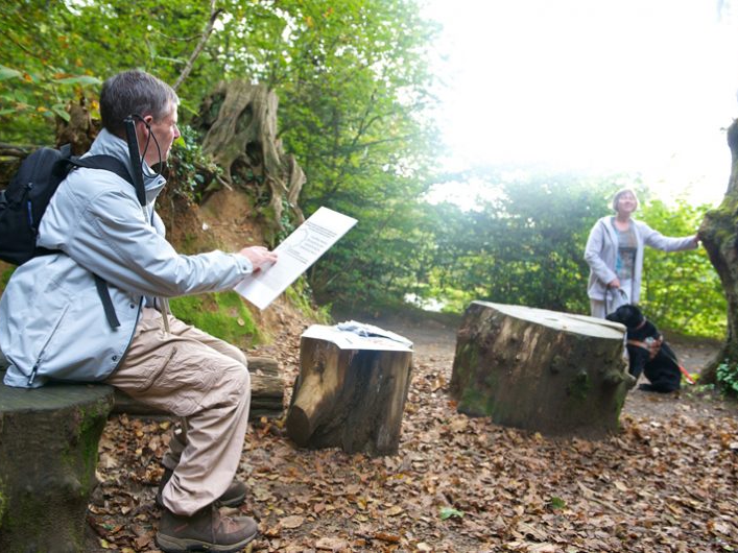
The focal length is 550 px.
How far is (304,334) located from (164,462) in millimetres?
1297

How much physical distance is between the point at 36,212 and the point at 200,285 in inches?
27.0

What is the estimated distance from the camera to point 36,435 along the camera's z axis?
1.90 m

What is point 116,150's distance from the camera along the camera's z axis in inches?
88.6

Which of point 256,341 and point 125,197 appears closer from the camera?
point 125,197

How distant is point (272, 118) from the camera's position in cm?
776

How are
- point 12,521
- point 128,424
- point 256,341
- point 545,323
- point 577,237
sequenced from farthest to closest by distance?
point 577,237, point 256,341, point 545,323, point 128,424, point 12,521

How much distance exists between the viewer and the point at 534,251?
36.8 feet

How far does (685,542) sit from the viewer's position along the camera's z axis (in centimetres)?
306

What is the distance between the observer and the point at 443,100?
1094cm

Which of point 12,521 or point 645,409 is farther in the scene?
point 645,409

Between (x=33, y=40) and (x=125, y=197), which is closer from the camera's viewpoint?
(x=125, y=197)

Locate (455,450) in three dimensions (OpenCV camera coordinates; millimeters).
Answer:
(642, 1290, 4090)

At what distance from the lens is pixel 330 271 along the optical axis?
1088 centimetres

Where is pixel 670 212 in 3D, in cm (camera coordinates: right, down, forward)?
(587, -125, 1083)

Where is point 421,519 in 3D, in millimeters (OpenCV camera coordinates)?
(289, 1347, 3054)

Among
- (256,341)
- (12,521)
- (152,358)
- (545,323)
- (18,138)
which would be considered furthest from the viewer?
(18,138)

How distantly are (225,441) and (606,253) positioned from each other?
539 centimetres

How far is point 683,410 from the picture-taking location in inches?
226

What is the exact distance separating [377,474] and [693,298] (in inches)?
382

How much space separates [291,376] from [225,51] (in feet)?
23.4

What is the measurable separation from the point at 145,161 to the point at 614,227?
5627 mm

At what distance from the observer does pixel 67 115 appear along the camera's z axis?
12.4 ft
